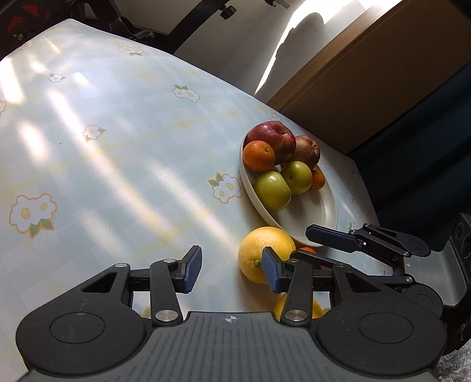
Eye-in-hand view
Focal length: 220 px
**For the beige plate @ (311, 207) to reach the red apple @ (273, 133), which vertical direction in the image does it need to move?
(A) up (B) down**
(A)

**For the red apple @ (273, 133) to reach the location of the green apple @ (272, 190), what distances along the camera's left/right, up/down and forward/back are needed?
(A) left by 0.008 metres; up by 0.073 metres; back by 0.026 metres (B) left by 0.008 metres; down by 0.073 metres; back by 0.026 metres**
(B)

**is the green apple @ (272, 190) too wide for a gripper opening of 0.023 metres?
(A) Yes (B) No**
(A)

